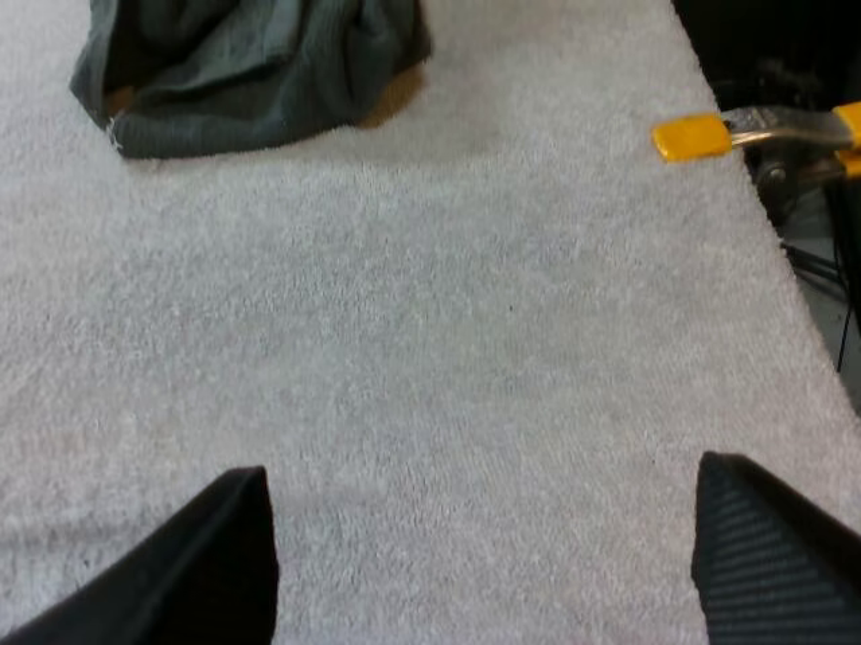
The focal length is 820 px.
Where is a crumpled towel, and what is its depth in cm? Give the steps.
Pixel: (242, 67)
Edge pixels: (71, 79), (390, 79)
Size in pixels = 390 - 71 = 319 px
Real size ≈ 16.6 cm
Distance from the camera = focal length · real size / size in pixels = 820 · 16.6 / 319 = 42.7 cm
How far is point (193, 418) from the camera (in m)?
0.332
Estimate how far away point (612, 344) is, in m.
0.331
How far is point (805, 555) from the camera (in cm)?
8.5
